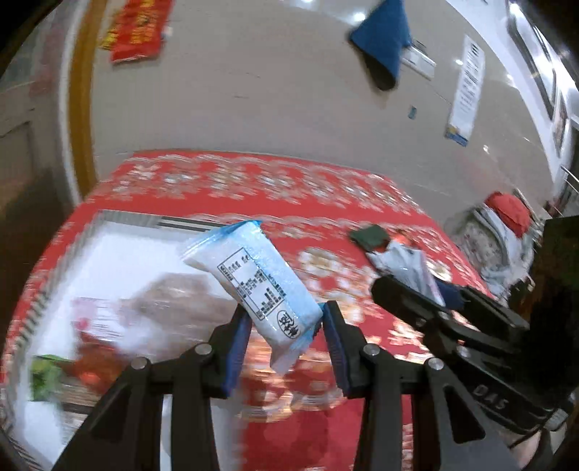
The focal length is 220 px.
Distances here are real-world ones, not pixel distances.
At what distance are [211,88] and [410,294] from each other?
2.018ft

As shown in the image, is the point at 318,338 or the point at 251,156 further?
the point at 251,156

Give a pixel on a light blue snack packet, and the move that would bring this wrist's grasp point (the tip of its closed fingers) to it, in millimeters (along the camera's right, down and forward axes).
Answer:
[253, 275], offset (-15, -22, -25)

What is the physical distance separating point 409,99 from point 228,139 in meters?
0.614

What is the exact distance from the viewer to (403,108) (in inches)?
22.12

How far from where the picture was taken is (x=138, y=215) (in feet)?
0.774

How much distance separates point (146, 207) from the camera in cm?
30.6

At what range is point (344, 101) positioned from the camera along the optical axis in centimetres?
53.2

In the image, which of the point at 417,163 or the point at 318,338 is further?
the point at 417,163

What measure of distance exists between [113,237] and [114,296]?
0.100 meters

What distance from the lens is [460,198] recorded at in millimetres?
899

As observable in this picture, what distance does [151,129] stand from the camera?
1.542 ft

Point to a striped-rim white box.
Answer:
[119,250]

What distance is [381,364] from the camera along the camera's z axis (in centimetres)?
6.9

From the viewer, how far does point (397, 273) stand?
4.99 inches

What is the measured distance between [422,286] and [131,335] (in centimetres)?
23.5

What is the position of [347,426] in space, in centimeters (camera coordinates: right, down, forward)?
(5.4, 15.6, 14.3)

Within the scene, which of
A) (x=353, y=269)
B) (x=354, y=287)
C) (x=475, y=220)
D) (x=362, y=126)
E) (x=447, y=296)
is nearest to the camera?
(x=447, y=296)

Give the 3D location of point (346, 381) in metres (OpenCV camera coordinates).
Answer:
(0.022, 0.047, 0.068)
